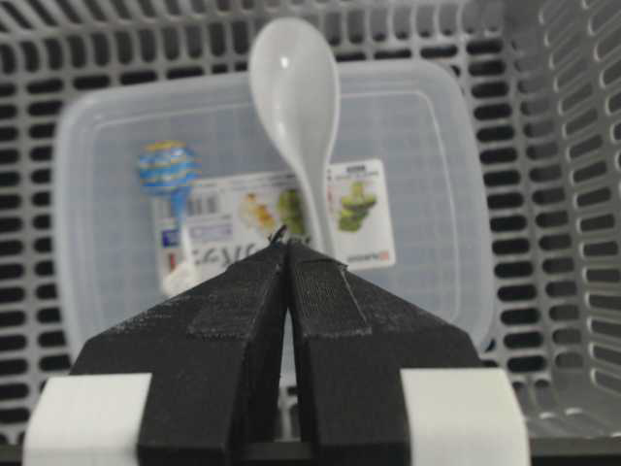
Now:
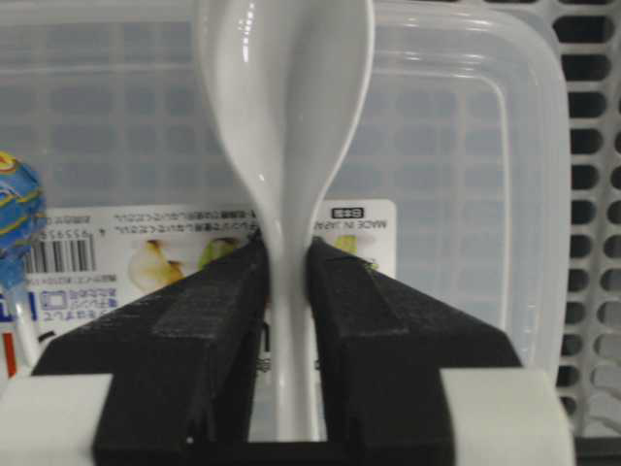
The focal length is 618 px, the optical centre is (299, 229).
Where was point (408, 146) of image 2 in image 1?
[388, 146]
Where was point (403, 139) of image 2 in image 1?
[384, 143]
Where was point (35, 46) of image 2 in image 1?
[196, 113]
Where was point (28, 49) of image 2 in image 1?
[192, 115]
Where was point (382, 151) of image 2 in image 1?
[375, 150]
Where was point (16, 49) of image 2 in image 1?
[187, 115]
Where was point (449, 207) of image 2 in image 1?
[415, 176]
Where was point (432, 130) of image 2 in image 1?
[399, 137]
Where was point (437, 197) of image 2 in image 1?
[408, 171]
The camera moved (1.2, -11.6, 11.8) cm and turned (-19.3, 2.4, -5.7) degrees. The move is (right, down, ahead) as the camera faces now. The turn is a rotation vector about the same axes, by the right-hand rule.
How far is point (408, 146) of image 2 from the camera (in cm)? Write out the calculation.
Match in image 1: (388, 146)
Lens distortion: small
Corrected for the turn = (388, 146) rotated by (19.3, -2.4, 5.7) degrees = (389, -74)
Shift in y = -74 - 146 = -220 px
Pixels from centre = -74 - 229 = -303 px
Depth = (focal length * move down - pixels from centre * move ahead) / shift = (618 * (-11.6) - (-303) * 11.8) / (-220) = (-7168.8 - (-3575.4)) / (-220) = -3593.4 / (-220) = 16.3 cm
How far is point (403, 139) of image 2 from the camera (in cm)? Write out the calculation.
Match in image 1: (384, 143)
Lens distortion: small
Corrected for the turn = (384, 143) rotated by (19.3, -2.4, 5.7) degrees = (386, -78)
Shift in y = -78 - 139 = -217 px
Pixels from centre = -78 - 229 = -307 px
Depth = (focal length * move down - pixels from centre * move ahead) / shift = (618 * (-11.6) - (-307) * 11.8) / (-217) = (-7168.8 - (-3622.6)) / (-217) = -3546.2 / (-217) = 16.3 cm
